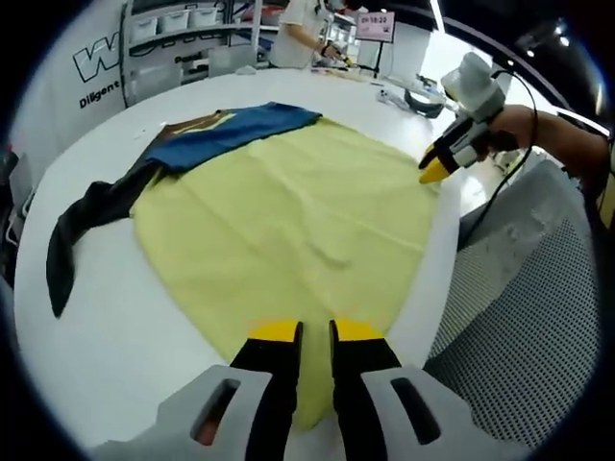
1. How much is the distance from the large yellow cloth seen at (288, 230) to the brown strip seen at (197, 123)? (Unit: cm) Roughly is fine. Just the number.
29
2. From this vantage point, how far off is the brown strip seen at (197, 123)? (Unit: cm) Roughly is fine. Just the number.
29
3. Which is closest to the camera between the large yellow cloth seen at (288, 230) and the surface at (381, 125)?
large yellow cloth seen at (288, 230)
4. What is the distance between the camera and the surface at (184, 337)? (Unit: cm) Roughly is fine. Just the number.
10
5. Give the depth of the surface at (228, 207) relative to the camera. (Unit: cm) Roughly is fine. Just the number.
17
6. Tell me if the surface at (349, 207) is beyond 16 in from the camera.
Nope
